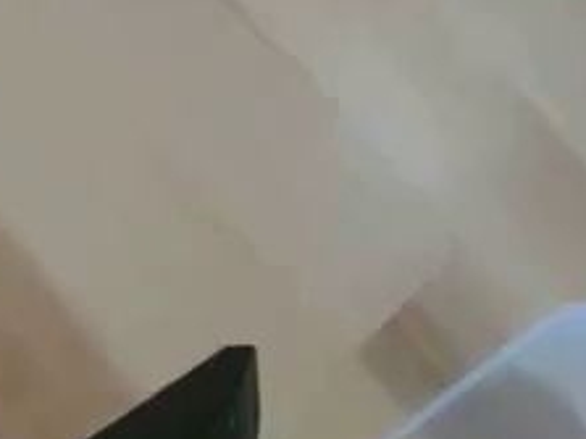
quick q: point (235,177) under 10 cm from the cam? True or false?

false

